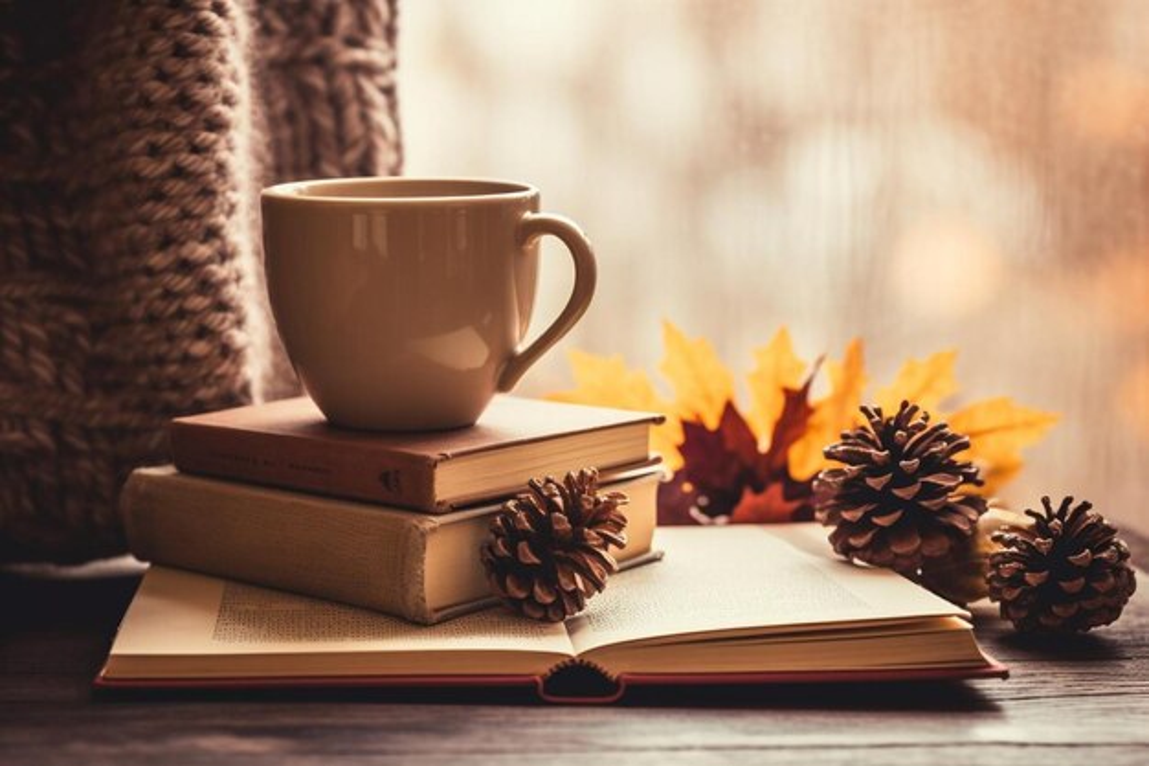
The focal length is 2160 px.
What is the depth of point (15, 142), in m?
0.868
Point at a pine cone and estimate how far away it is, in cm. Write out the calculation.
Position in the image: (898, 491)
Opposite edges: (830, 526), (968, 447)
Size in pixels = √((968 − 830)² + (526 − 447)²) = 159 px
True size ≈ 5.9 cm
Distance = focal length × true size ÷ size in pixels = 2160 × 5.9 ÷ 159 = 80.2 cm
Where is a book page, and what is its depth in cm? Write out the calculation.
Position in the image: (300, 625)
Opposite edges: (127, 614), (568, 640)
Size in pixels = √((568 − 127)² + (640 − 614)²) = 442 px
True size ≈ 15.2 cm
Distance = focal length × true size ÷ size in pixels = 2160 × 15.2 ÷ 442 = 74.3 cm
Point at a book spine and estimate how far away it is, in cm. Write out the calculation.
Position in the image: (279, 540)
Opposite edges: (122, 507), (423, 574)
Size in pixels = √((423 − 122)² + (574 − 507)²) = 308 px
True size ≈ 11.3 cm
Distance = focal length × true size ÷ size in pixels = 2160 × 11.3 ÷ 308 = 79.2 cm
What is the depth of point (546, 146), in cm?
102.8
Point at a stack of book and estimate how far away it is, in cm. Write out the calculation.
Position in the image: (412, 539)
Opposite edges: (133, 539), (970, 627)
Size in pixels = √((970 − 133)² + (627 − 539)²) = 842 px
True size ≈ 29.7 cm
Distance = focal length × true size ÷ size in pixels = 2160 × 29.7 ÷ 842 = 76.2 cm
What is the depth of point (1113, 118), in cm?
105.6
